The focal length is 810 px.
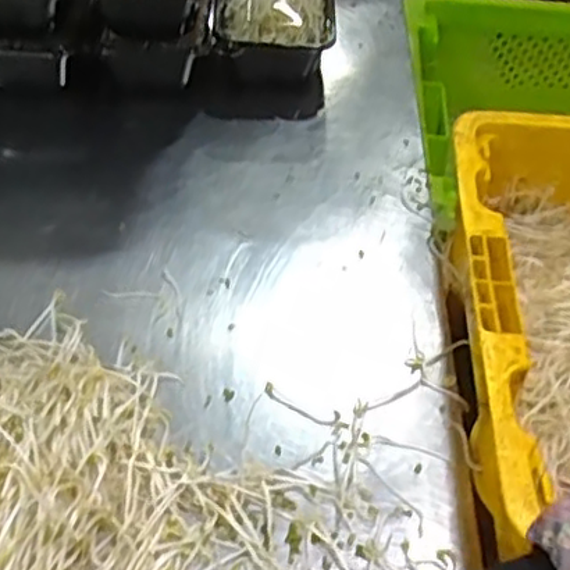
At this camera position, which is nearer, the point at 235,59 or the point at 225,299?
the point at 225,299

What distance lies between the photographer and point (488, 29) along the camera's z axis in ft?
3.518

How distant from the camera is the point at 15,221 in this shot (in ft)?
2.416

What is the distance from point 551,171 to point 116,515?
50.0 cm

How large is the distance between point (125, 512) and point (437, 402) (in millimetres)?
247

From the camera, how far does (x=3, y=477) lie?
512 millimetres

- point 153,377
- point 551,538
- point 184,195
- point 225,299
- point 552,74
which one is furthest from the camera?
point 552,74

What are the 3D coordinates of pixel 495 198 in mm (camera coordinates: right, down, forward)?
(203, -84, 779)

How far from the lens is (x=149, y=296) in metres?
0.671

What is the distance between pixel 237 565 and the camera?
0.545m

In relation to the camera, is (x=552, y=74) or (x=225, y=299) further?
(x=552, y=74)

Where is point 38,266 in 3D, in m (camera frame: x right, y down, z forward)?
(-0.213, -0.016, 0.696)

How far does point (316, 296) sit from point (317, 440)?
13.7 cm

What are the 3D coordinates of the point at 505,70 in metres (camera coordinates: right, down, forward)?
(0.314, -0.307, 1.150)

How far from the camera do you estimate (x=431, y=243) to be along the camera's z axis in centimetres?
73.8

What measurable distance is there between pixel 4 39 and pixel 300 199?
12.84 inches

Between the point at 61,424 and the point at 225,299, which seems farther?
the point at 225,299

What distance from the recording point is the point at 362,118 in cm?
82.7

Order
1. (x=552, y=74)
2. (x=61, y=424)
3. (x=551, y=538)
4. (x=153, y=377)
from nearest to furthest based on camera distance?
(x=551, y=538) < (x=61, y=424) < (x=153, y=377) < (x=552, y=74)

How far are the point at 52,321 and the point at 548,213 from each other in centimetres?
46.6

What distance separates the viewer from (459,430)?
62.0 cm

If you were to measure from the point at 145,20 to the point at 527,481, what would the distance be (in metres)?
0.531

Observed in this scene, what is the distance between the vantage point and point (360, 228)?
732 millimetres
